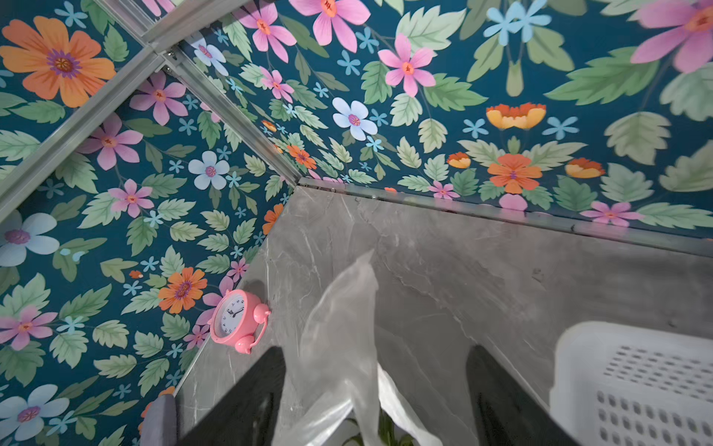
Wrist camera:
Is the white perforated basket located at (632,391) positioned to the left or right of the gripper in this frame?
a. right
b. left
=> a. right
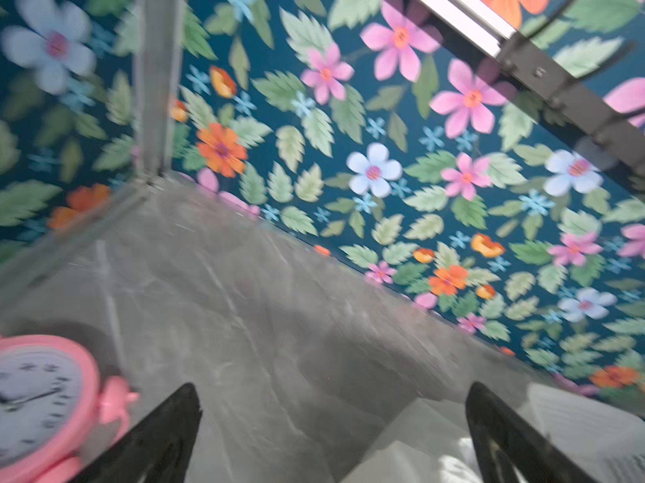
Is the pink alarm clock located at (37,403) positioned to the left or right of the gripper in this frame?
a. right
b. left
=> b. left
